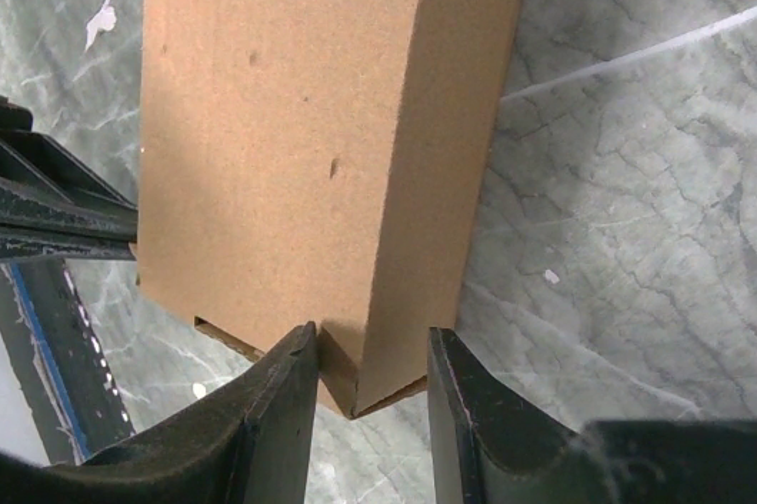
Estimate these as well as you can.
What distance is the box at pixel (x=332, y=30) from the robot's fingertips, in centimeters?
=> 7.1 centimetres.
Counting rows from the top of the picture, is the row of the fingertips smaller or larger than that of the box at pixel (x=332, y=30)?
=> Larger.
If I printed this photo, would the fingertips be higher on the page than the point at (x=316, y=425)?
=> Yes.
